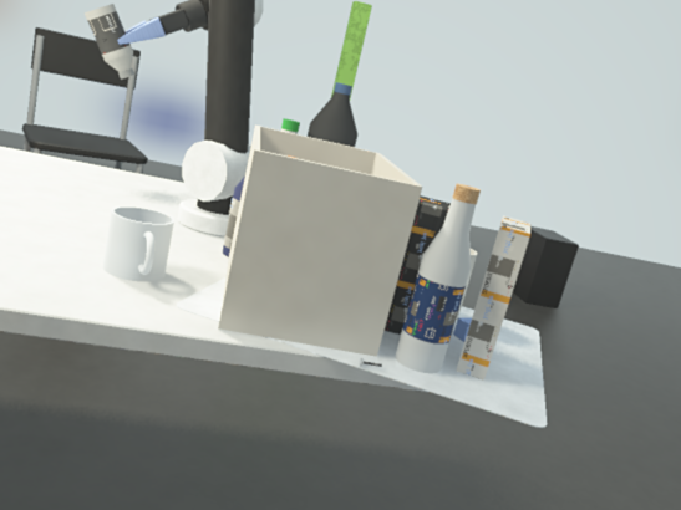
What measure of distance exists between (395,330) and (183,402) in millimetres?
1087

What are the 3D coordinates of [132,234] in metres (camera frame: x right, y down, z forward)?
(-0.273, -0.027, 0.894)

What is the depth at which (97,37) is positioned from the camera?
135.5cm

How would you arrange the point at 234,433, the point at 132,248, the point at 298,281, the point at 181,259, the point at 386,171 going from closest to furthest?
the point at 298,281, the point at 132,248, the point at 386,171, the point at 181,259, the point at 234,433

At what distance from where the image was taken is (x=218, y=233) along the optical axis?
1.225 metres

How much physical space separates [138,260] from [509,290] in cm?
48.1

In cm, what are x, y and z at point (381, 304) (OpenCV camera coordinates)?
(5.0, 6.0, 83.6)

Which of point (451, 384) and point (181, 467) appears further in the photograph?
point (181, 467)

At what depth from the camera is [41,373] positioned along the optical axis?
1.831 m

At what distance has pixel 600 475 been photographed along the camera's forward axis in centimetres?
203.0

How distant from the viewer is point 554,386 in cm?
265.3

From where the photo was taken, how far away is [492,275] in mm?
836

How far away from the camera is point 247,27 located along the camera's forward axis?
1202 millimetres

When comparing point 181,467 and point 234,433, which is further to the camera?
point 234,433

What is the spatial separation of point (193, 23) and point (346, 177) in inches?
32.52

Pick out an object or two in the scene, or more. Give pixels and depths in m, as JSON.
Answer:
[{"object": "mug", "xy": [137, 244], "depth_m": 0.899}, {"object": "bottle", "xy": [108, 39], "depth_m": 1.351}, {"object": "box", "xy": [494, 296], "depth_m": 0.840}]

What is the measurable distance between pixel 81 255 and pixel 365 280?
0.419m

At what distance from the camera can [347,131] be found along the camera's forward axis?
117.8 centimetres
